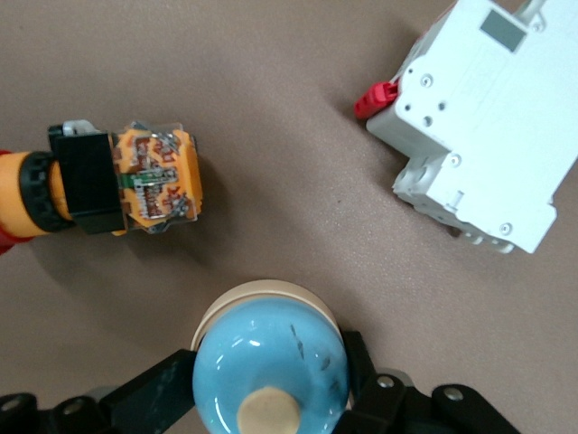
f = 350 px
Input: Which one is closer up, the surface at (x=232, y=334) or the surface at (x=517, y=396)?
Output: surface at (x=232, y=334)
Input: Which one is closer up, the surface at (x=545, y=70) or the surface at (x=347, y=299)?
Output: surface at (x=545, y=70)
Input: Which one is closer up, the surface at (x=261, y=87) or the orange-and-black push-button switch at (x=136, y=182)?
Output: orange-and-black push-button switch at (x=136, y=182)
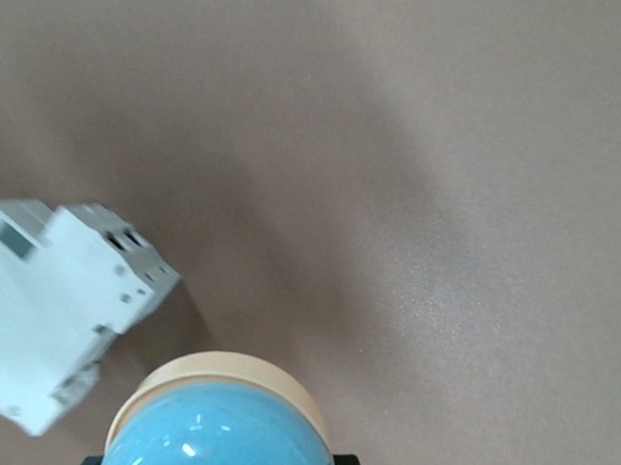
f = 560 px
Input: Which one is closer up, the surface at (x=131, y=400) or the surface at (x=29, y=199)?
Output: surface at (x=131, y=400)
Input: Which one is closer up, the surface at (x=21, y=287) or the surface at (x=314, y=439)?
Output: surface at (x=314, y=439)
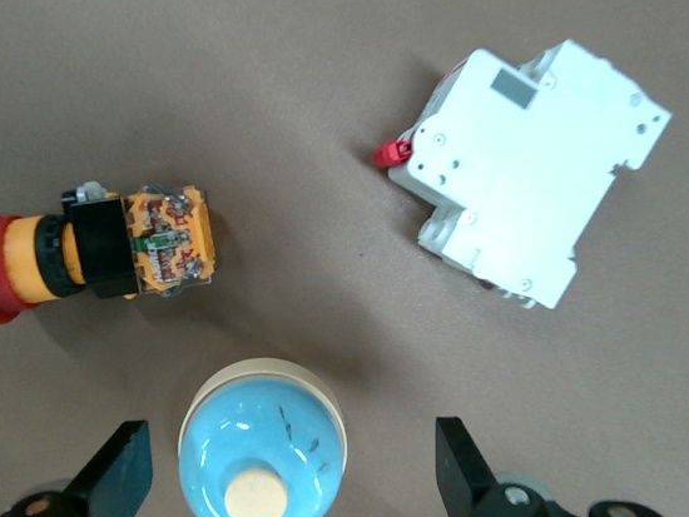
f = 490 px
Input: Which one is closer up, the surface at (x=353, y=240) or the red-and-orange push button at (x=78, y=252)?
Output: red-and-orange push button at (x=78, y=252)
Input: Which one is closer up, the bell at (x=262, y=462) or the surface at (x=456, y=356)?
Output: bell at (x=262, y=462)
